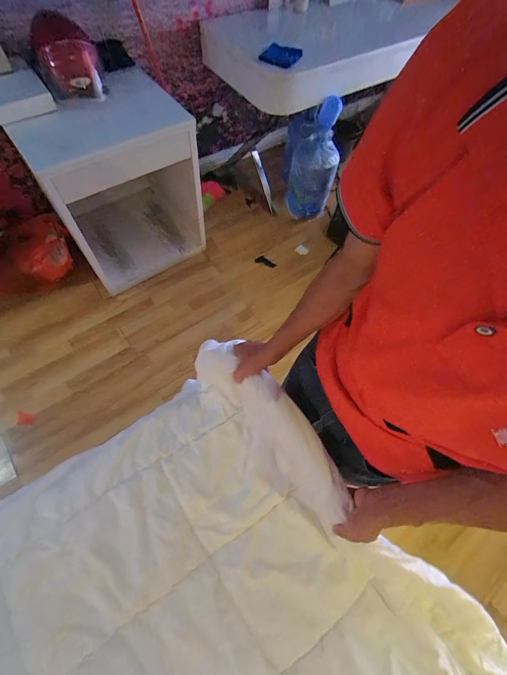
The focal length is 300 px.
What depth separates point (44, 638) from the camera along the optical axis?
566 millimetres

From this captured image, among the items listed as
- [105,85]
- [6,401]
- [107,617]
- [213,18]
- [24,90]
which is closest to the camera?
[107,617]

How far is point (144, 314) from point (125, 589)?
1.152 meters

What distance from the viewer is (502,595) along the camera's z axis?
45.05 inches

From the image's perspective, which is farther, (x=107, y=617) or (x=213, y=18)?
(x=213, y=18)

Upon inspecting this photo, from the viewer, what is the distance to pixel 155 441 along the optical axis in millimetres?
735

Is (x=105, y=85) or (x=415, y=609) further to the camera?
(x=105, y=85)

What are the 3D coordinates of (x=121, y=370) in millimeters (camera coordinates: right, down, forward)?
(-604, 151, 1375)

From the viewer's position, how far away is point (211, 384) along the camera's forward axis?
2.580 feet

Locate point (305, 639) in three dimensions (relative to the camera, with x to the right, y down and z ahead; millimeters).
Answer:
(106, 617, 609)

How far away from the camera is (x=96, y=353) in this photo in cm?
138.5

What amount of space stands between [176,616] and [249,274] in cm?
145.6

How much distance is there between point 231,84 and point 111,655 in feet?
7.846

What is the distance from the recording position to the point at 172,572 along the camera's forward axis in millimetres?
627

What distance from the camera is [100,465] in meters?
0.715

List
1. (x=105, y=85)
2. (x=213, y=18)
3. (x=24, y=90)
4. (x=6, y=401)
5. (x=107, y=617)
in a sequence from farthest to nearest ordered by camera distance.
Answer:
(x=213, y=18) > (x=6, y=401) > (x=105, y=85) > (x=24, y=90) > (x=107, y=617)

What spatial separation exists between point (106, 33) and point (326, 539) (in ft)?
6.169

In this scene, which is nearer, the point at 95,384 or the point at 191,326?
the point at 95,384

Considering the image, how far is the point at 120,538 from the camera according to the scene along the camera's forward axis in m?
0.632

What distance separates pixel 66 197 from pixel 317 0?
1.705 meters

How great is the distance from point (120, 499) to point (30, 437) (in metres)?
0.824

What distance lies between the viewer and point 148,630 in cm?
59.1

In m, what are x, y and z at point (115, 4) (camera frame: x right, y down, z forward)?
(-0.524, -1.261, 1.146)
